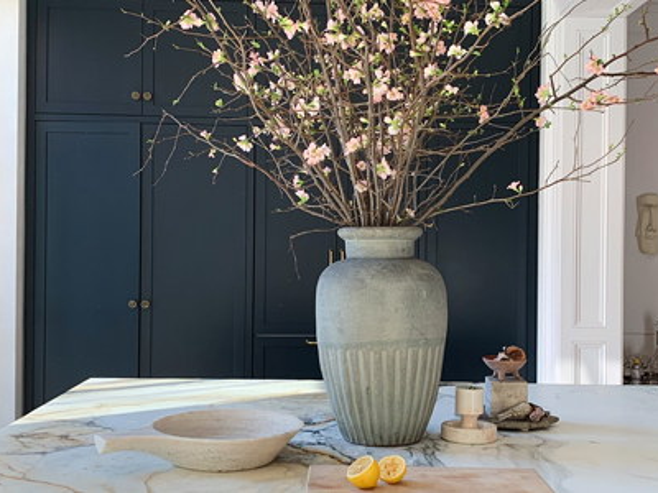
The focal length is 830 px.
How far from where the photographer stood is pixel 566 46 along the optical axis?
369cm

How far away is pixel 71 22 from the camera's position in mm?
3958

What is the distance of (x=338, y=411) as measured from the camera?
1.39 m

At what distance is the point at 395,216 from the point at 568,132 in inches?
99.6

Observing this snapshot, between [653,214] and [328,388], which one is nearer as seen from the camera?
[328,388]

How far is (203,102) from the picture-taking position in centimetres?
396

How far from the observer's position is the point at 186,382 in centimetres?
202

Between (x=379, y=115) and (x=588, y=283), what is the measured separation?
2.63 metres

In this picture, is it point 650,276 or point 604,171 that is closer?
point 604,171

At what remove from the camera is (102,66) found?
3960 millimetres

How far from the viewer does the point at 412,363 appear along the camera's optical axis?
4.40ft

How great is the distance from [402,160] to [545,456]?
53 cm

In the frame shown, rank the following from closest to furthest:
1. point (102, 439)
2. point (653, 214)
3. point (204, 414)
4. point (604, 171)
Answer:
1. point (102, 439)
2. point (204, 414)
3. point (604, 171)
4. point (653, 214)

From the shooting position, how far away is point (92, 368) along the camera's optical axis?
13.1 feet

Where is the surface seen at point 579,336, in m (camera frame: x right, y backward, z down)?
(1.14, -3.72, 0.41)

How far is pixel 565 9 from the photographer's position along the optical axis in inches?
143

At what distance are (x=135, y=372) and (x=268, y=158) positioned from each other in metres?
1.20

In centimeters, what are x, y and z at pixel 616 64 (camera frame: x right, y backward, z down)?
(132, -376, -83)

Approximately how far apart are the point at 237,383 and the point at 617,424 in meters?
0.90

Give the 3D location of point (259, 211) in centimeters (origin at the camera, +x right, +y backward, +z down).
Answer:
(-33, -396, -17)

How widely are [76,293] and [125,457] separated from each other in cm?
283

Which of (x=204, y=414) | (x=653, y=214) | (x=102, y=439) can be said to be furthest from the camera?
(x=653, y=214)
